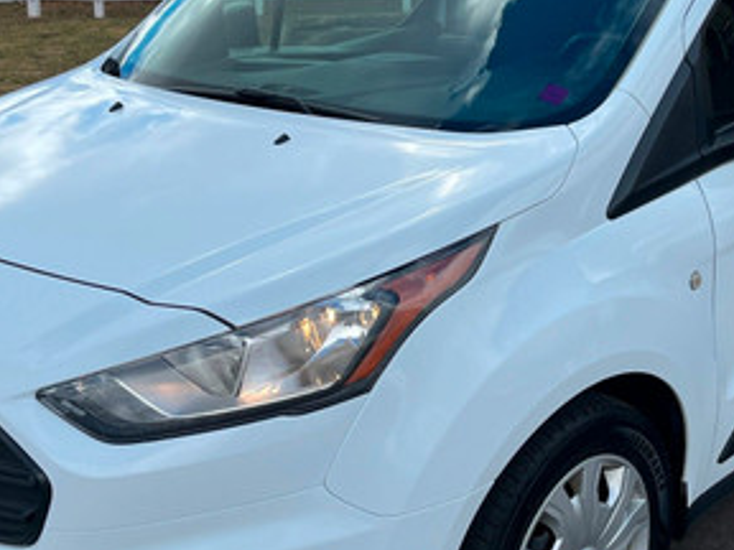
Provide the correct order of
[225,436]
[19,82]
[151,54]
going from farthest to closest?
[19,82] → [151,54] → [225,436]

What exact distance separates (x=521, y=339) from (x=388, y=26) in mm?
1153

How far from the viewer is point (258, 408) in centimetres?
214

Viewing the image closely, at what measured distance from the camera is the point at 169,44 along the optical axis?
354cm

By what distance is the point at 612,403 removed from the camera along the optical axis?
2549 mm

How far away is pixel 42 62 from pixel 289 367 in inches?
458

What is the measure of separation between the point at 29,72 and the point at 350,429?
10803mm

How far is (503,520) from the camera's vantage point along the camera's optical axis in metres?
2.35

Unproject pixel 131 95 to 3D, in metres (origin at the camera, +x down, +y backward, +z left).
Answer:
(-0.46, -3.23, 0.60)

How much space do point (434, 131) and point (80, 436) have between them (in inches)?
39.9

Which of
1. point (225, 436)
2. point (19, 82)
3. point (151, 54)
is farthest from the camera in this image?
point (19, 82)

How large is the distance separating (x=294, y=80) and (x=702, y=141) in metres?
1.02

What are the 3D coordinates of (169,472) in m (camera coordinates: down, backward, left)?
(0.33, -2.11, 0.33)

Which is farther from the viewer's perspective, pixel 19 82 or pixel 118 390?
pixel 19 82

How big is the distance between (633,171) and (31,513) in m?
1.34

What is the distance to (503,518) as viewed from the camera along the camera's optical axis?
2350mm

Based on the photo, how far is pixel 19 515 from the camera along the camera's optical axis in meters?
2.21

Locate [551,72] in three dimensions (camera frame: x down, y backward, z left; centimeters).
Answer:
(-45, -272, -41)

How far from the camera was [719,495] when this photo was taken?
3.03 meters

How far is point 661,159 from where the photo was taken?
2621 millimetres

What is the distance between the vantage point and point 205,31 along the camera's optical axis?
3.52 m

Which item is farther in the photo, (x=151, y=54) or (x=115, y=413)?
(x=151, y=54)
